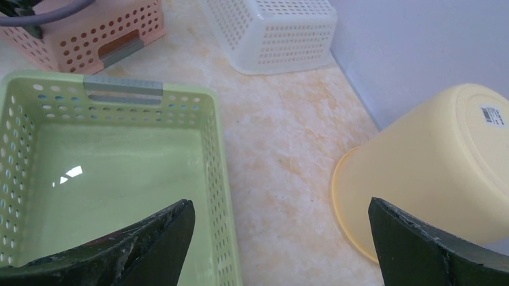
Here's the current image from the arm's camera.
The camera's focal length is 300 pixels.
Query: Suppose the pink basket at [89, 40] and a cup placed at the exact middle of the image trade positions. Which way does the pink basket at [89, 40] travel, right or left?
A: right B: left
Result: A: right
Query: Which way does the green container at [113, 146] travel if it's shoved outward, away from the photo's middle, left or right?
A: right B: left
Result: B: left
